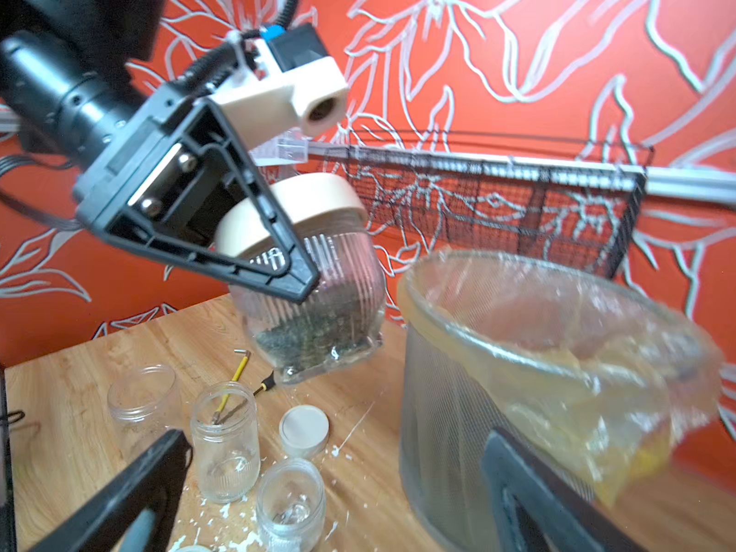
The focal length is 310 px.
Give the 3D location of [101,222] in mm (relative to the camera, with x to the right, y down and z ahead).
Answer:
(-109, -20, 115)

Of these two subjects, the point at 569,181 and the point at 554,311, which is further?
the point at 569,181

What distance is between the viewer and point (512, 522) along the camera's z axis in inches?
3.58

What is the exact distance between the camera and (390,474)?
45.8 centimetres

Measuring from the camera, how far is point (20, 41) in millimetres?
154

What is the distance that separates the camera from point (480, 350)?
261 millimetres

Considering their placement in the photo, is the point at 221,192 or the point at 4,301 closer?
the point at 221,192

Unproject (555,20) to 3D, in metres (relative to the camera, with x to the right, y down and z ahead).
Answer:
(0.283, -0.365, 0.498)

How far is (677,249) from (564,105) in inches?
10.07

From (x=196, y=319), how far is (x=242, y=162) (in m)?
0.730

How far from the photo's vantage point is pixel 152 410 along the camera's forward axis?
0.368 m

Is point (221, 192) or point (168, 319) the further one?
point (168, 319)

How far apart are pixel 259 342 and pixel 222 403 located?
0.299 m

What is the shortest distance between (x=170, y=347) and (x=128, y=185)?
647 millimetres

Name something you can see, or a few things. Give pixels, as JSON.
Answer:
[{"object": "jar", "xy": [323, 305]}]

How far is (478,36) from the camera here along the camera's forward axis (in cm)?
56.3

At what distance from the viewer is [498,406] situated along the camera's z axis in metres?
0.274

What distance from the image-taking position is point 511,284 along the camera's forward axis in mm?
475
